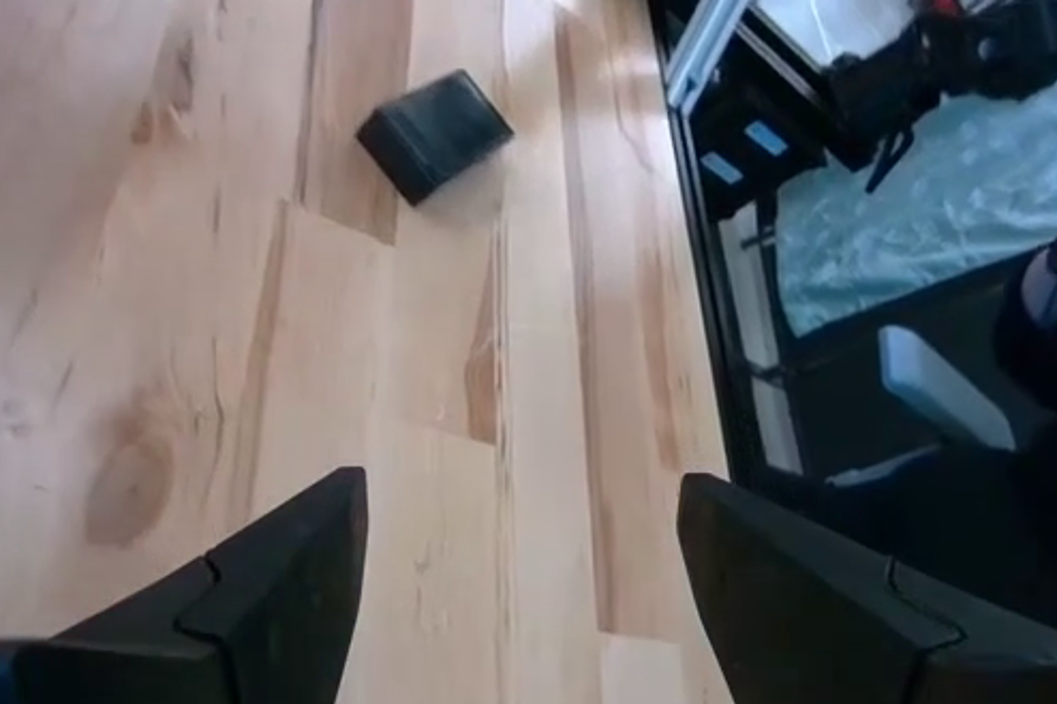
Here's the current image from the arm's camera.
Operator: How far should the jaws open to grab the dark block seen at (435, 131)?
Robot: 3.4 cm
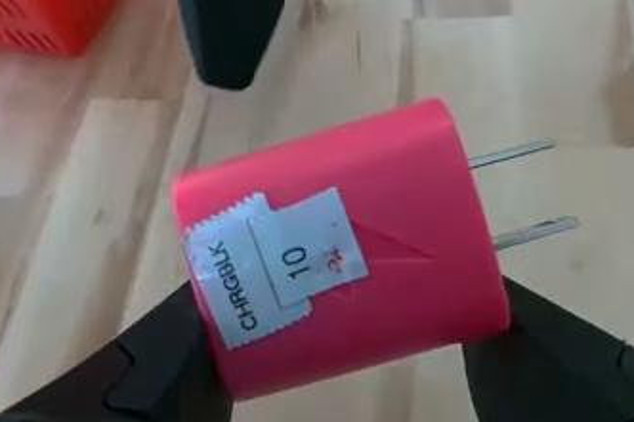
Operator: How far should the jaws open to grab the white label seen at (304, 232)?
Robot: 1.1 cm
